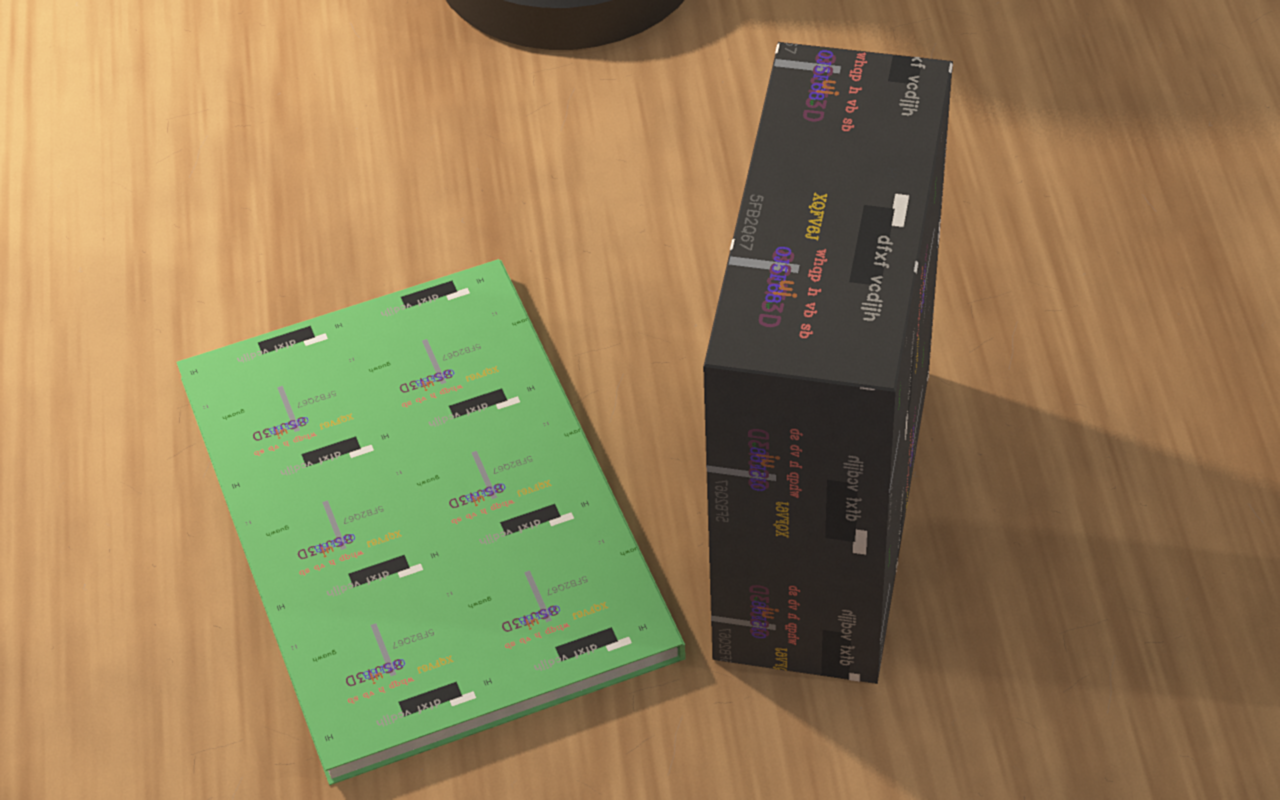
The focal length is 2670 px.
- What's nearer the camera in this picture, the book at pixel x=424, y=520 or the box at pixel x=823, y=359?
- the box
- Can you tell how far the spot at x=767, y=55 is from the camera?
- 124 cm
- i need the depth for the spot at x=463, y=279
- 115 cm
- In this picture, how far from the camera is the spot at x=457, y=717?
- 102 cm
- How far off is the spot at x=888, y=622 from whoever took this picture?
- 105 cm
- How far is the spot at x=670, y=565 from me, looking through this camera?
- 107 cm
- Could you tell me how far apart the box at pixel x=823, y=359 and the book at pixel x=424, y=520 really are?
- 24 cm
